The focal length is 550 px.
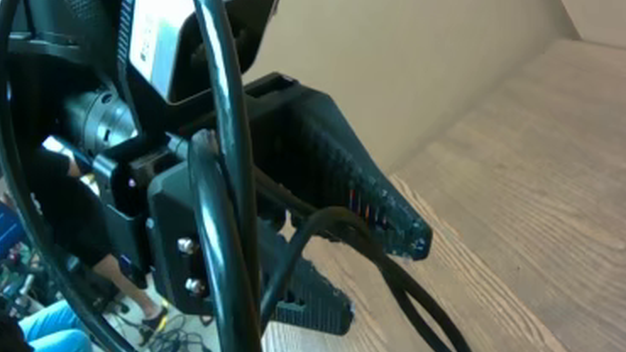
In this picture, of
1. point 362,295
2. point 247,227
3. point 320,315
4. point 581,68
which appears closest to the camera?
point 247,227

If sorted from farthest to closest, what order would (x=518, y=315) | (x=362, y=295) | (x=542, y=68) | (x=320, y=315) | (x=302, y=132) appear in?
1. (x=542, y=68)
2. (x=362, y=295)
3. (x=518, y=315)
4. (x=302, y=132)
5. (x=320, y=315)

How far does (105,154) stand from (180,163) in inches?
1.10

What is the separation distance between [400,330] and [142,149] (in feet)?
1.938

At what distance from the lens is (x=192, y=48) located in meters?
0.182

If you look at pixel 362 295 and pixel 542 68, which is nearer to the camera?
pixel 362 295

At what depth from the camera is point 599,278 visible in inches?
23.70

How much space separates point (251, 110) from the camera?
221mm

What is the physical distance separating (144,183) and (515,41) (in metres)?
0.956

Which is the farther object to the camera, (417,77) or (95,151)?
(417,77)

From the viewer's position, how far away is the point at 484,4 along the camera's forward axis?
0.988 metres

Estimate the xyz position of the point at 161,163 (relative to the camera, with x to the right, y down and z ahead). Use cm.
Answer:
(-5.8, -0.5, 20.5)

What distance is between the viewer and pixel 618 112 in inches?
30.79

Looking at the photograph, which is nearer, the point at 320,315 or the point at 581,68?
the point at 320,315

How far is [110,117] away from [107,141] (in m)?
0.011

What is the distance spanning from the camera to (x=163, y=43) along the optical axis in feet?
0.595

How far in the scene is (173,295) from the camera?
21.1 centimetres

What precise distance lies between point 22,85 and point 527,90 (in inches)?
34.62

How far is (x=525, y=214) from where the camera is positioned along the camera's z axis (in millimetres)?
747

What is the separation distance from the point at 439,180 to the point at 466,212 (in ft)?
0.387

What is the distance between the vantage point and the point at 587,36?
0.956 metres

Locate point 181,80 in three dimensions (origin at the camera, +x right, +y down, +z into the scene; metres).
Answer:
(-0.046, -0.033, 0.189)

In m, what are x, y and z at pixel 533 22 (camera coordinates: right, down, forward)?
(0.389, -0.271, 1.016)
